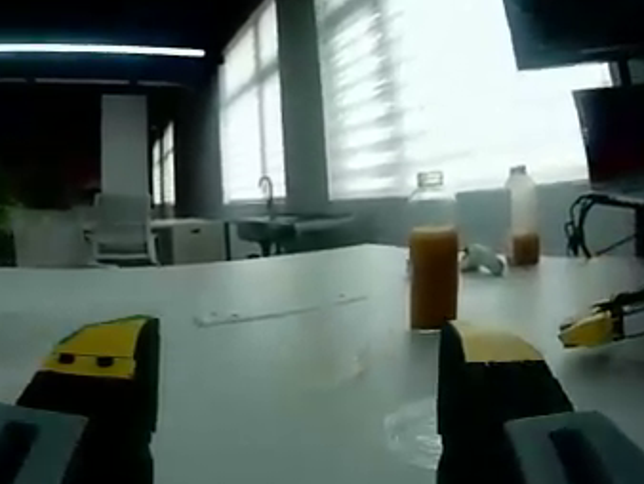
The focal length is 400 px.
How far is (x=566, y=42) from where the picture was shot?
72.6 centimetres

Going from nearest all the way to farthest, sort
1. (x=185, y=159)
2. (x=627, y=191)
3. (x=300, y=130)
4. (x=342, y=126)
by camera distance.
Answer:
1. (x=627, y=191)
2. (x=342, y=126)
3. (x=300, y=130)
4. (x=185, y=159)

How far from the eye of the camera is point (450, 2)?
4.814 ft

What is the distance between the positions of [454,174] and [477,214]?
0.20 metres

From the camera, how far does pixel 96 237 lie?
8.526 ft

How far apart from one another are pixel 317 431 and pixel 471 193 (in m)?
1.43

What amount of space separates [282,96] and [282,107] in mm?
88

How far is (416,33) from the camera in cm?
167.8

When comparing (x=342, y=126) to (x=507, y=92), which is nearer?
(x=507, y=92)

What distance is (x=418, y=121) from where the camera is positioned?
5.776 feet

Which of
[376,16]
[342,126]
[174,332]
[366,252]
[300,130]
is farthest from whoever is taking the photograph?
[300,130]

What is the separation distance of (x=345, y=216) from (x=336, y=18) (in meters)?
1.22

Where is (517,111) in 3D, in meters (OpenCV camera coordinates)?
(0.735, -0.443, 1.311)

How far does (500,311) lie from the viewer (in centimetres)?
54.2

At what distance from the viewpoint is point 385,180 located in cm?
199.3

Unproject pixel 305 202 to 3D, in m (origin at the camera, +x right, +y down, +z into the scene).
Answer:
(-0.108, -0.262, 2.686)

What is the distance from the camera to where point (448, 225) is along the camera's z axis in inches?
19.70

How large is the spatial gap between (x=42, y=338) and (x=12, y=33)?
3.92m

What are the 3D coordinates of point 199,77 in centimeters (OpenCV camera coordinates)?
(-162.2, -213.4, 480.0)

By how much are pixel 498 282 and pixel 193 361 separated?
54.3cm

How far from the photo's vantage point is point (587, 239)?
114.3cm

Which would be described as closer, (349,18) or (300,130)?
(349,18)

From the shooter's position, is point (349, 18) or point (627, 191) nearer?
point (627, 191)
